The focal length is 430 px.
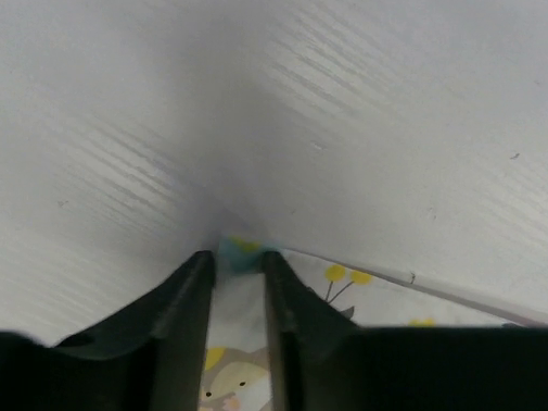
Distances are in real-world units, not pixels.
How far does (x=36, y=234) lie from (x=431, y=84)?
0.136m

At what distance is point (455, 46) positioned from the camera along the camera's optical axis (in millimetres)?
129

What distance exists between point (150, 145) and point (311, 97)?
2.04 inches

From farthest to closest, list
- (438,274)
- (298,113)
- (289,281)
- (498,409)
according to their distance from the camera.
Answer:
(438,274) > (298,113) > (289,281) > (498,409)

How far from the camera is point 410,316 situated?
0.529 feet

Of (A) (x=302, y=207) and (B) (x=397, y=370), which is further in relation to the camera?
(A) (x=302, y=207)

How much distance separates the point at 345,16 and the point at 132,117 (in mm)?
69

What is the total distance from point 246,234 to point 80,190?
5.6 cm

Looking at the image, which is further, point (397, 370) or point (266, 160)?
point (266, 160)

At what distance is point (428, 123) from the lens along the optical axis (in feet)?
0.446

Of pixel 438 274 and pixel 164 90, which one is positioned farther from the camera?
pixel 438 274

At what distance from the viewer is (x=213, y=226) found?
14.2 centimetres

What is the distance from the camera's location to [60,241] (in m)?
0.139

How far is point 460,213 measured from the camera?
0.148 meters

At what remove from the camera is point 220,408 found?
169mm

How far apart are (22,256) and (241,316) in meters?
0.079

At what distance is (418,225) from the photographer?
5.83 inches

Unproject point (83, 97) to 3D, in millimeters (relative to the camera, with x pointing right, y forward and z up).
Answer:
(-57, 124, 32)

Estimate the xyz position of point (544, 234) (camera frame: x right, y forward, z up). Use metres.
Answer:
(0.096, 0.154, -0.010)

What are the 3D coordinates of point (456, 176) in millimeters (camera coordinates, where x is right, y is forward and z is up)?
(60, 143, 9)

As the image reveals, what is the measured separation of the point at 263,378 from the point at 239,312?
3.2 cm

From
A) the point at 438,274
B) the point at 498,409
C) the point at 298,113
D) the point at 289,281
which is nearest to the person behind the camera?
the point at 498,409

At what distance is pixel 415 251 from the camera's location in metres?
0.151
